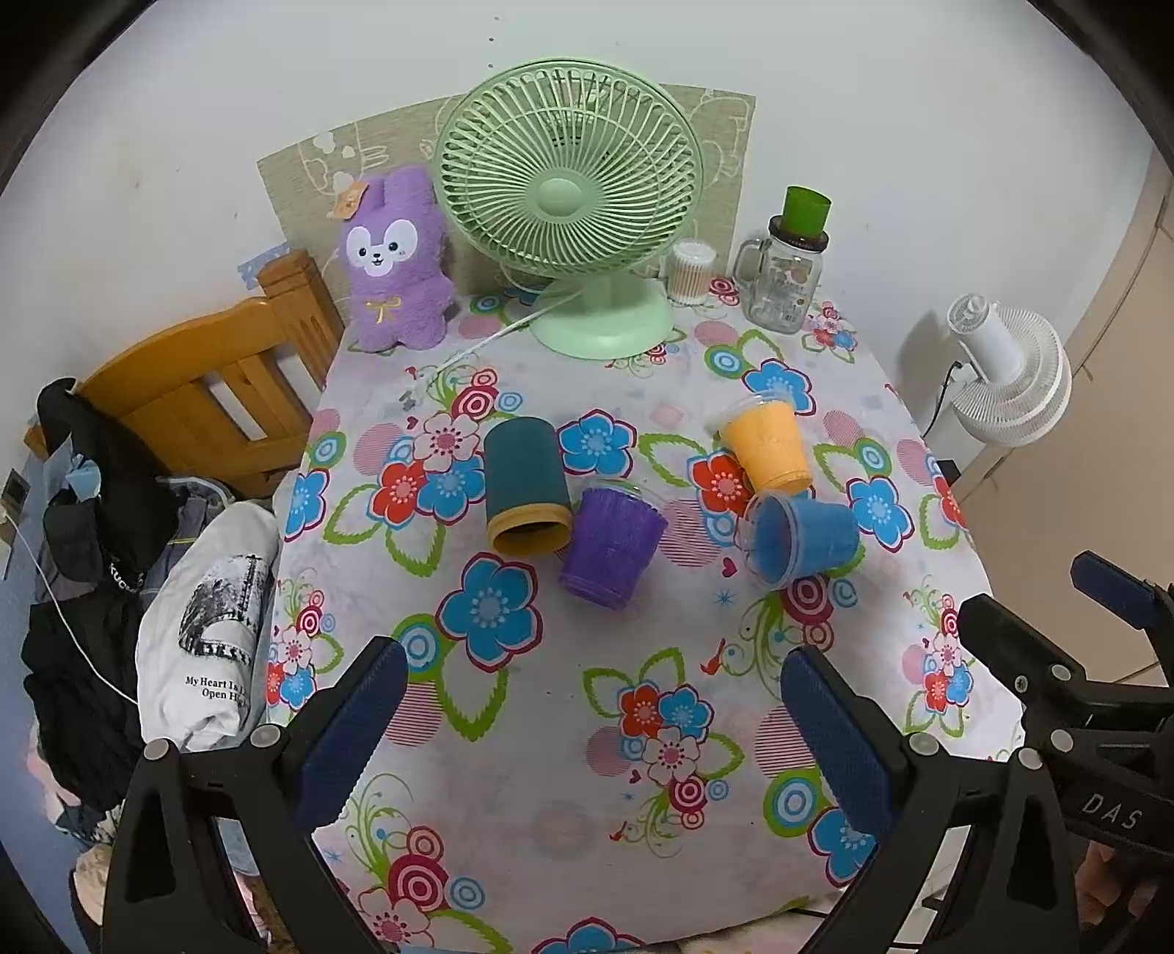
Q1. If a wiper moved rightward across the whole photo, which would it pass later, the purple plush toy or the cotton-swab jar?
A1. the cotton-swab jar

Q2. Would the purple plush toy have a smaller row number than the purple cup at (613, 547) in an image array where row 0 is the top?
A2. yes

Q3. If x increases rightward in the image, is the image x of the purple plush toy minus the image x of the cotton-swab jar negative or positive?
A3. negative

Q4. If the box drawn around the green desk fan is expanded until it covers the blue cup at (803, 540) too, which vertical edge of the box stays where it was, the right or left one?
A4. left

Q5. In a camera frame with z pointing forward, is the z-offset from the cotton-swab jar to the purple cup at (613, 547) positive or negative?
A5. negative

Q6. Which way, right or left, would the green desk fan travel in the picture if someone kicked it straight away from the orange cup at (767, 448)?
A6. left

